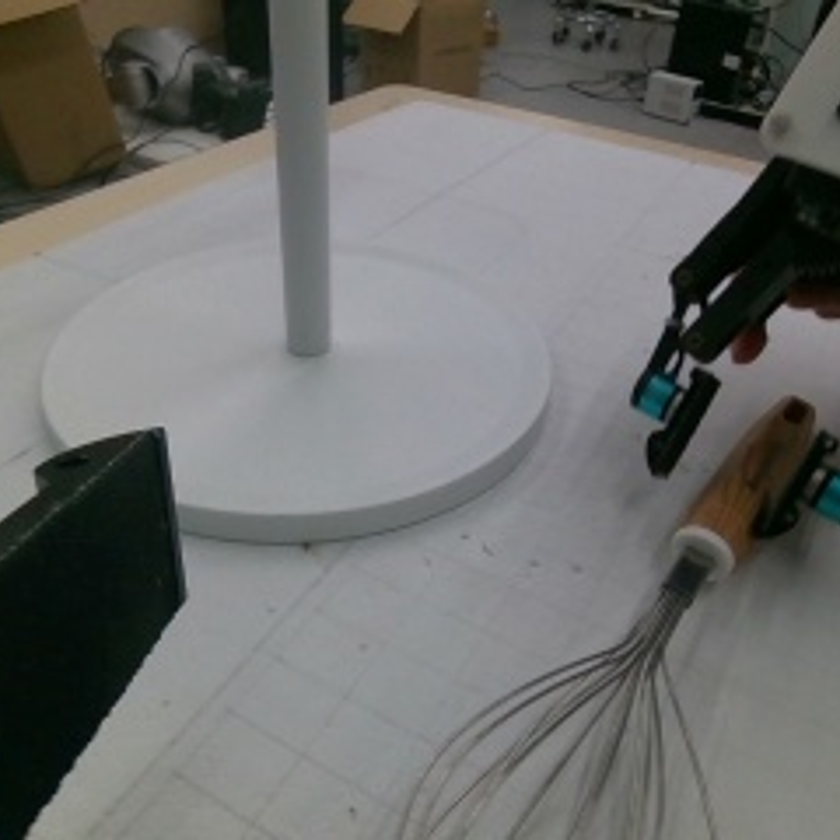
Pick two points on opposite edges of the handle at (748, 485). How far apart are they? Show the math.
Actual size ≈ 2.2 cm
Edge pixels: (720, 467), (776, 503)
Size in pixels = sqrt((776 - 720)^2 + (503 - 467)^2) = 67 px
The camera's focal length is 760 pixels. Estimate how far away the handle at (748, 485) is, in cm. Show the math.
Distance from the camera = focal length * actual size / size in pixels = 760 * 2.2 / 67 = 25.0 cm
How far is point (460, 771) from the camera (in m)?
0.19
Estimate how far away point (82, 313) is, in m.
0.33
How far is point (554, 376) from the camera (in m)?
0.34
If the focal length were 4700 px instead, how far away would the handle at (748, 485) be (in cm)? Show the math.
Distance from the camera = focal length * actual size / size in pixels = 4700 * 2.2 / 67 = 154.3 cm
